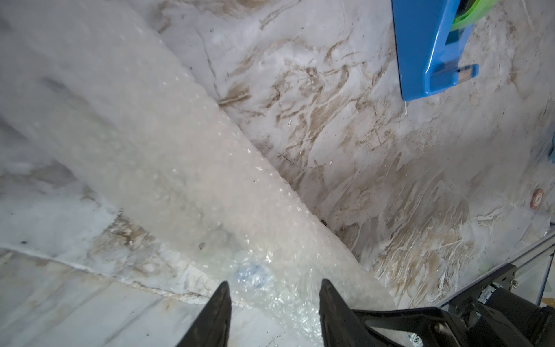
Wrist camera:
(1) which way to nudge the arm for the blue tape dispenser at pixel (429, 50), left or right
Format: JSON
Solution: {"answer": "right"}
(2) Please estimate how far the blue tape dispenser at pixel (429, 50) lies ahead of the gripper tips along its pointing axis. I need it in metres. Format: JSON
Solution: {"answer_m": 0.145}
